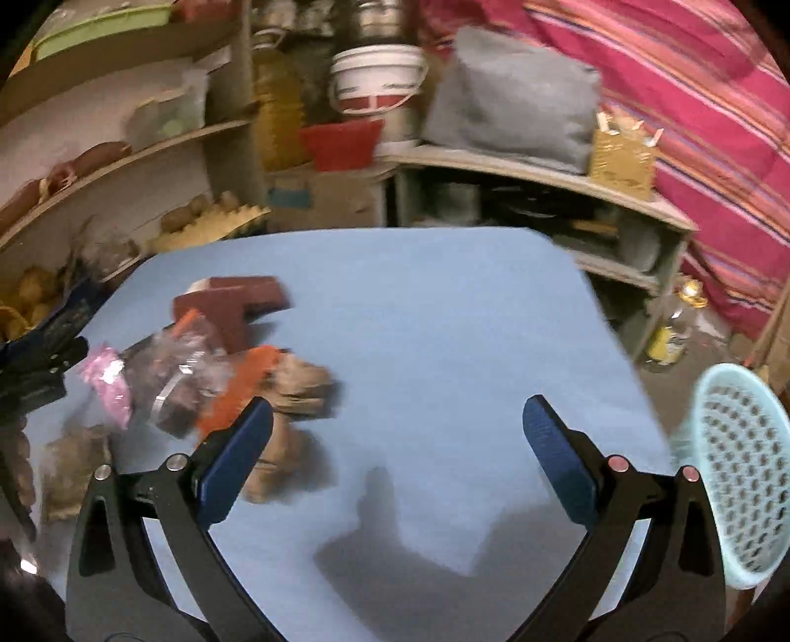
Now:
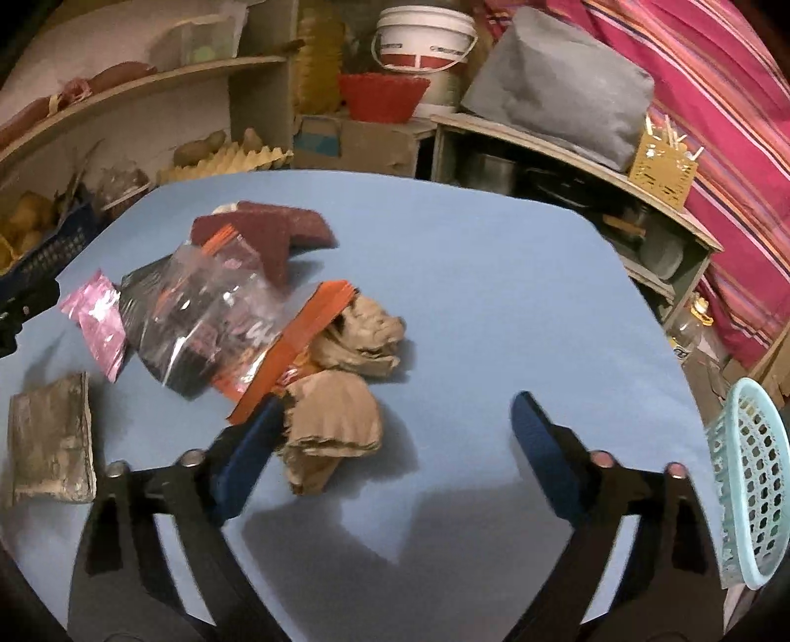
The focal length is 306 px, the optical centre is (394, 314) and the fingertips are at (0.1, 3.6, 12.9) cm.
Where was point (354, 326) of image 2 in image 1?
[281, 378]
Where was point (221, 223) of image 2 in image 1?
[192, 302]
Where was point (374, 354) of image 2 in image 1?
[298, 397]
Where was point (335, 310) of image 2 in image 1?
[264, 369]
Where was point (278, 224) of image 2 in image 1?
[232, 301]
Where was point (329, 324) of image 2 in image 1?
[263, 378]
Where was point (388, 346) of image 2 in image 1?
[310, 391]
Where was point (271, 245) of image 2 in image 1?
[227, 318]
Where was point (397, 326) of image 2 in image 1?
[318, 374]
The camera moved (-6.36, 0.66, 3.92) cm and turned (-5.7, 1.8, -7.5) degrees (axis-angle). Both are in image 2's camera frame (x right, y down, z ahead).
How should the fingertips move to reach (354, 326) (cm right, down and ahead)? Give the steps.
Same point in image 1: (281, 378)
Lens distortion: too large to triangulate
Depth by eye ≈ 14.6 cm
Right of the camera = (x - centre x) · depth / focal length = (354 - 394) · 14.6 / 306 = -1.9 cm
Down from the camera = (y - centre y) · depth / focal length = (326 - 314) · 14.6 / 306 = 0.6 cm
Offset = (right, down, depth) - fingertips = (-1.9, 0.6, 14.6) - (0.1, 3.6, 12.9) = (-2.0, -3.0, 1.7) cm
Between the fingers? no
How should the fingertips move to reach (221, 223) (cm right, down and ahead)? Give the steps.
Same point in image 1: (192, 302)
Lens distortion: too large to triangulate
Depth by eye ≈ 19.1 cm
Right of the camera ≈ -12.7 cm
Down from the camera ≈ -6.6 cm
Offset = (right, down, depth) - fingertips = (-12.7, -6.6, 19.1) - (0.1, 3.6, 12.9) = (-12.8, -10.2, 6.2) cm
Between the fingers? no
